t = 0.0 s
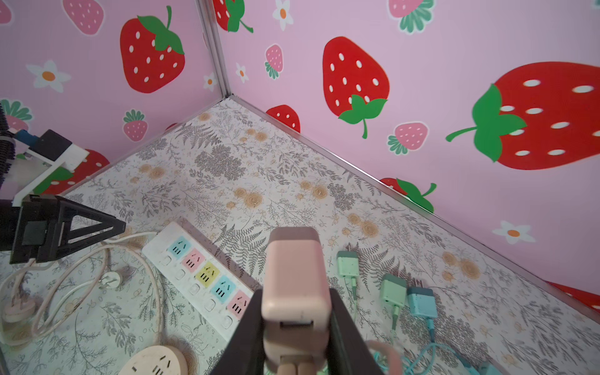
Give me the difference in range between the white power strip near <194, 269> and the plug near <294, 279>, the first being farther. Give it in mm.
322mm

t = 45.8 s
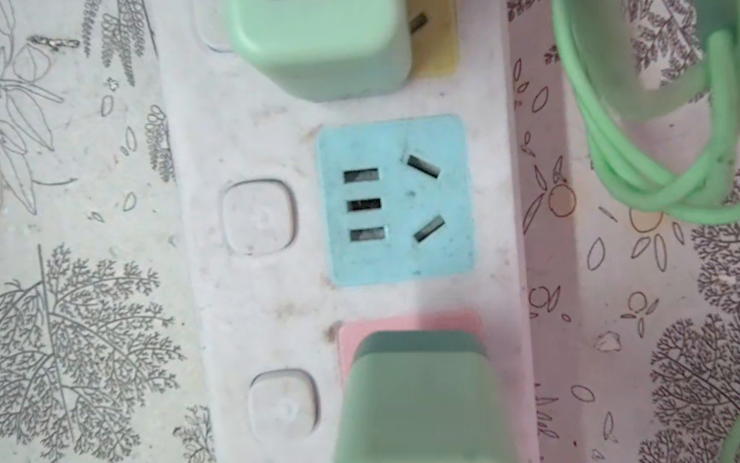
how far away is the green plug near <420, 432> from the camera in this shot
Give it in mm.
75mm

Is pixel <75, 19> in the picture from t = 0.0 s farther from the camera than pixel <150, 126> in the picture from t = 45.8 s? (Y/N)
Y

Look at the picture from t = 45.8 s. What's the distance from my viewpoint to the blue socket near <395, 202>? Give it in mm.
130mm

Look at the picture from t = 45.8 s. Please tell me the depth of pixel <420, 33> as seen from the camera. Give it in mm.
125mm

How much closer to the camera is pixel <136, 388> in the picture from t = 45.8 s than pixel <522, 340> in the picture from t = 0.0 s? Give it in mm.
209mm

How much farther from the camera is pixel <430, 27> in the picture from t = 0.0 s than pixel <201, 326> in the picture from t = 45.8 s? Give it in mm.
211mm

